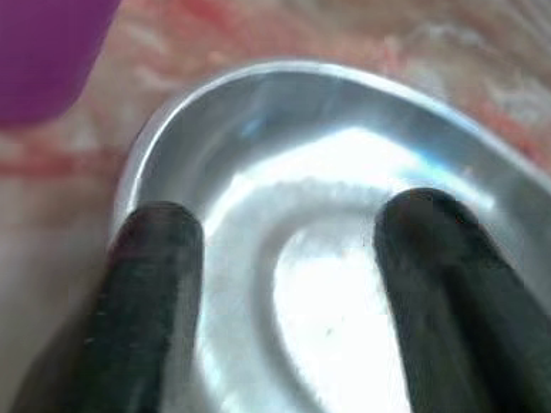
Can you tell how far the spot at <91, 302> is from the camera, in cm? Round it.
7 cm.
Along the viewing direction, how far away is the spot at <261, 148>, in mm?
202 mm.
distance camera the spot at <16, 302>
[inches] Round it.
6 in.
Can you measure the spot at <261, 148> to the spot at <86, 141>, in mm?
60 mm.
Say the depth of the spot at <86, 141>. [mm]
191 mm.
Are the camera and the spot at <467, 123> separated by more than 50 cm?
No.
